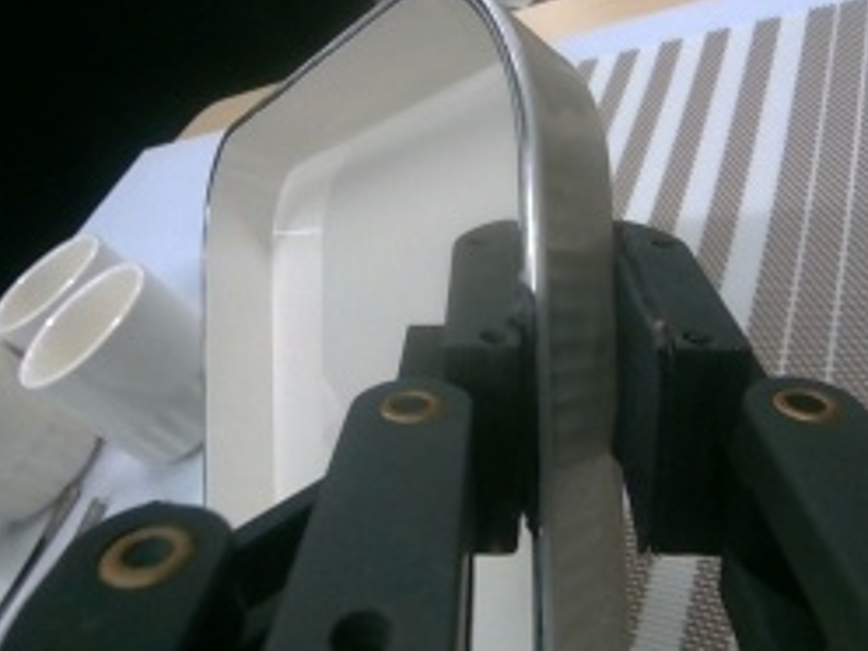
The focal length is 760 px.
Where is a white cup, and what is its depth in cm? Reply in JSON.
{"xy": [113, 362], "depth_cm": 29.2}
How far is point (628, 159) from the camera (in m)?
0.318
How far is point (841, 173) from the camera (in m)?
0.253
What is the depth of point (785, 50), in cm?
31.5
